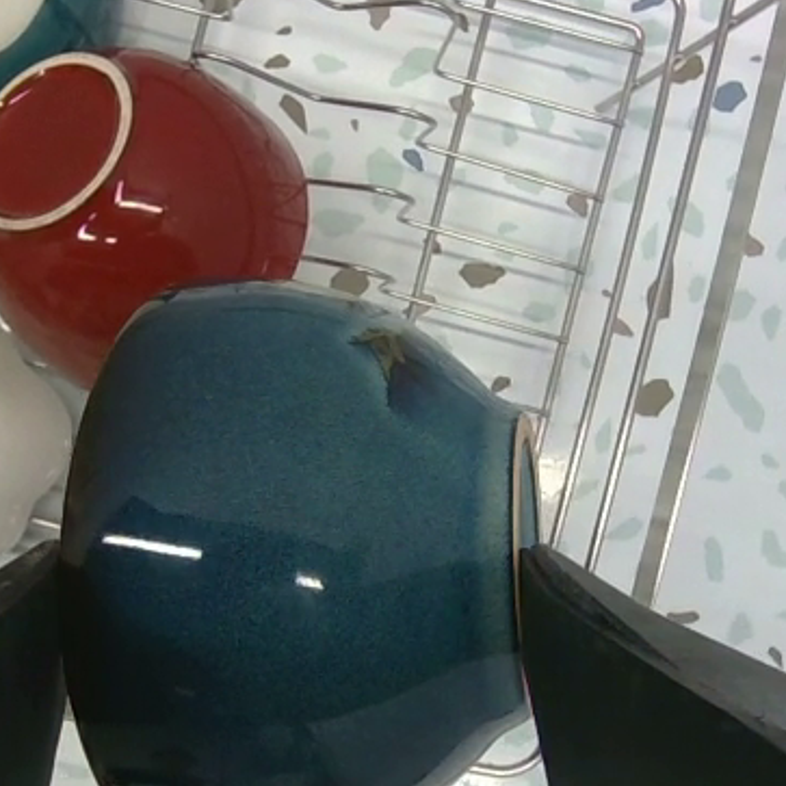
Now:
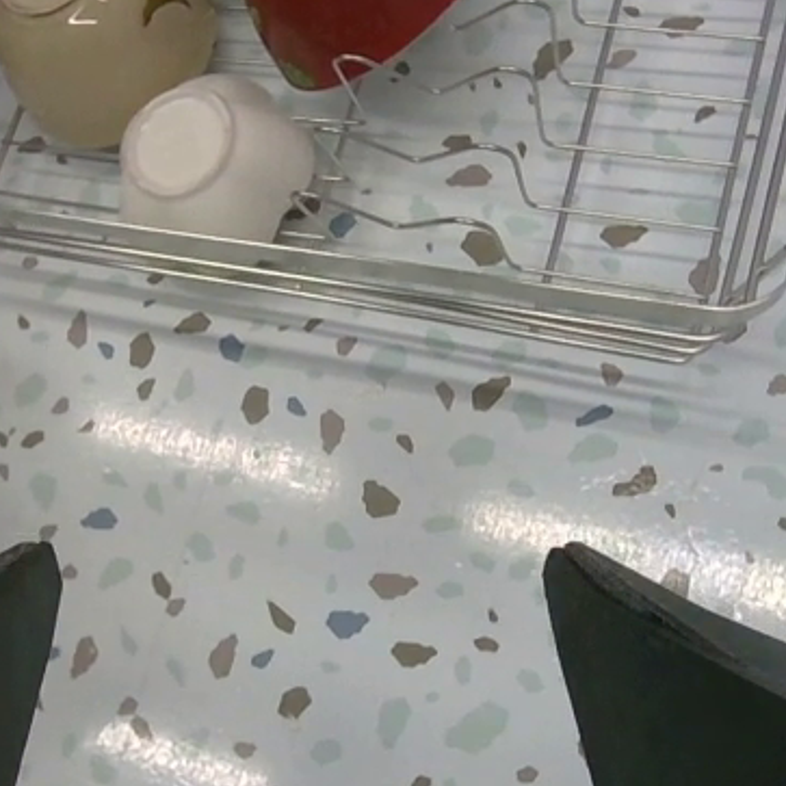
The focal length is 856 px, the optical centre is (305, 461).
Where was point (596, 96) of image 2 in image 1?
hidden
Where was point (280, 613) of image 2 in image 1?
out of view
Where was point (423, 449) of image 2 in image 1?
hidden
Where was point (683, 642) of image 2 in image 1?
on the gripper
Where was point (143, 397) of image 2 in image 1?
out of view
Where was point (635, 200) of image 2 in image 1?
hidden
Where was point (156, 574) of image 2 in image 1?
out of view
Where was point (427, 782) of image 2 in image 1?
out of view
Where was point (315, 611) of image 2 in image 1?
out of view
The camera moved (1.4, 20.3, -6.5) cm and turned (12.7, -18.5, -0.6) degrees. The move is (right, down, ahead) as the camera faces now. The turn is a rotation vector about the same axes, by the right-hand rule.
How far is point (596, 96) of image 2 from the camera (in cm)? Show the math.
In image 1: hidden, so can't triangulate
Depth by eye ≈ 39.8 cm
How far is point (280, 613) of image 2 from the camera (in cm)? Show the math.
In image 1: out of view, so can't triangulate
Depth by eye ≈ 38.8 cm
